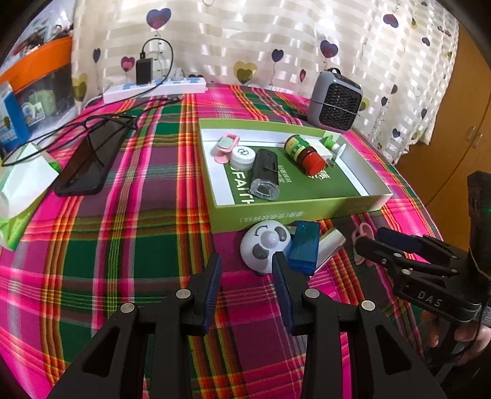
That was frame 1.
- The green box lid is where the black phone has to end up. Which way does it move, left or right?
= right
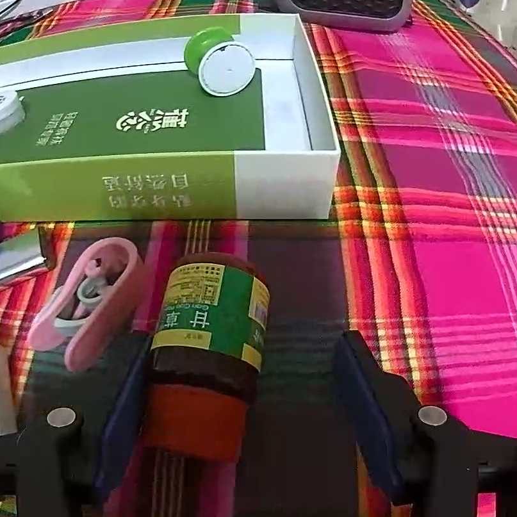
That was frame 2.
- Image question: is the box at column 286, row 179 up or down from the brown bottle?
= up
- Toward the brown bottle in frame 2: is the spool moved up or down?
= down
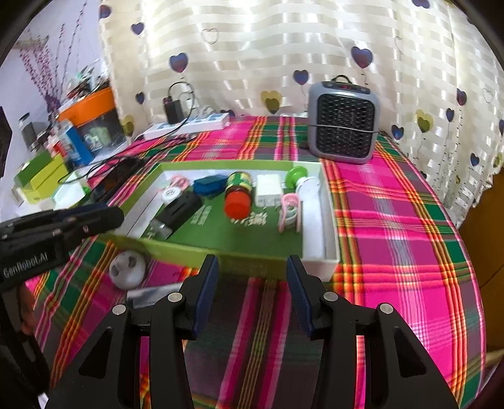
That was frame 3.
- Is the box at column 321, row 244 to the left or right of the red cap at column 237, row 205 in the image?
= right
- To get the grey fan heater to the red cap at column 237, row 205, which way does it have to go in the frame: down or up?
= down
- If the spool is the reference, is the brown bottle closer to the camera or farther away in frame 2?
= closer
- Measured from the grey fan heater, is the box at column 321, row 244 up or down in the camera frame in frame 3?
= down
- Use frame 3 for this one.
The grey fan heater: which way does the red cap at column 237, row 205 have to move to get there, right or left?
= right
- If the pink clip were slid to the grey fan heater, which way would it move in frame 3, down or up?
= up
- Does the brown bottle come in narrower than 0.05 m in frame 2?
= Yes.
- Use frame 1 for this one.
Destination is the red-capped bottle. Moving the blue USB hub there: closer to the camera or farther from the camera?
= farther
